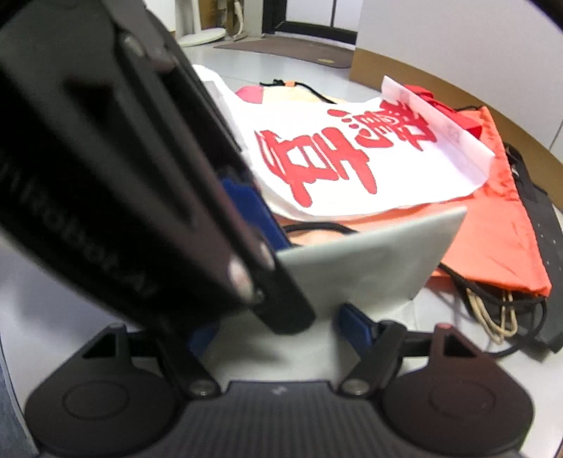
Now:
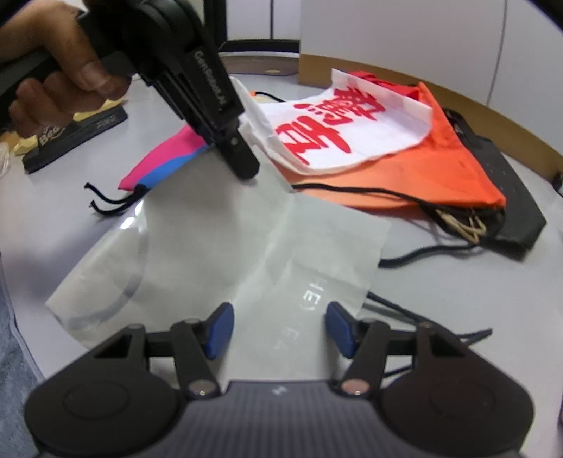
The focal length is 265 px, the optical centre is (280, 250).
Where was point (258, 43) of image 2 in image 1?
[317, 28]
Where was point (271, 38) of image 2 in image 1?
[331, 25]
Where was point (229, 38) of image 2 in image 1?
[287, 18]
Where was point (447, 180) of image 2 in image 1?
[491, 248]
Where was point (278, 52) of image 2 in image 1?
[336, 41]
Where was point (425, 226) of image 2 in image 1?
[448, 304]
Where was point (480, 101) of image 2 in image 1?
[543, 143]
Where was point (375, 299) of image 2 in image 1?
hidden
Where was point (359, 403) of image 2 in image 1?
on the gripper
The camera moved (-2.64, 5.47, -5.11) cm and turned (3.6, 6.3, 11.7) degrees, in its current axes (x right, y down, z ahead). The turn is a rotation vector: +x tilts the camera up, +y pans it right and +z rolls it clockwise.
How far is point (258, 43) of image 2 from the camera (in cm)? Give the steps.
Same point in image 1: (317, 28)
Lens distortion: too large to triangulate
Depth: about 101.7 cm
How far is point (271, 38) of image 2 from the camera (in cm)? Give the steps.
Same point in image 1: (331, 25)
Lens distortion: too large to triangulate
Depth: about 99.0 cm
